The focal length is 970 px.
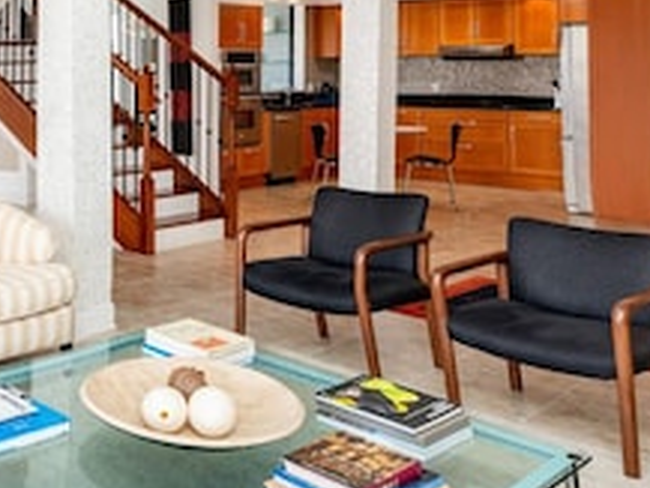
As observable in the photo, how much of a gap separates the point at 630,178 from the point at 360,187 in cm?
305

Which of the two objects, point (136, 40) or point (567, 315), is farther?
point (136, 40)

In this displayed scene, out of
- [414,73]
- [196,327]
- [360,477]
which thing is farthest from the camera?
[414,73]

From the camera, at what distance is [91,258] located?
4.84 meters

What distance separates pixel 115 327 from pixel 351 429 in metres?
2.65

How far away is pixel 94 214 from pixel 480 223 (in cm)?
463

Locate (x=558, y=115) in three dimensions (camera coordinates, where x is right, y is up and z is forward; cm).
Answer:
(248, 139, 1066)

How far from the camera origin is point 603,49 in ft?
27.8

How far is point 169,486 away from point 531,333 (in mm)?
1539

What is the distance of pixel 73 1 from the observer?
458cm

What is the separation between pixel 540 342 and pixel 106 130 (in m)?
2.50

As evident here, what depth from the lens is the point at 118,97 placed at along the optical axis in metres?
8.38

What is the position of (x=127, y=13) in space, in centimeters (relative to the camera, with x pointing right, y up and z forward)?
(-175, 204, 838)

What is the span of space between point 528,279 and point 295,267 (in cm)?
118

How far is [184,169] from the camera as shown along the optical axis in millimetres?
7862

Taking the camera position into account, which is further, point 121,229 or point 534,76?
point 534,76

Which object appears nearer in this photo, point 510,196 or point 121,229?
point 121,229

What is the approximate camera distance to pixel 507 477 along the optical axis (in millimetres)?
2429

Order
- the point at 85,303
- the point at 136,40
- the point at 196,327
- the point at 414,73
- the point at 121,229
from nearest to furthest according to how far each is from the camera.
the point at 196,327 < the point at 85,303 < the point at 121,229 < the point at 136,40 < the point at 414,73

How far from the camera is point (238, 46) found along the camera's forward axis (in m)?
10.7

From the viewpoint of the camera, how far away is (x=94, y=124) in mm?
4728

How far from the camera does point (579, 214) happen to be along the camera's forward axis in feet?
30.1

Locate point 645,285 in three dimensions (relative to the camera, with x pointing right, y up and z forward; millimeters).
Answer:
(1123, -142, 3582)
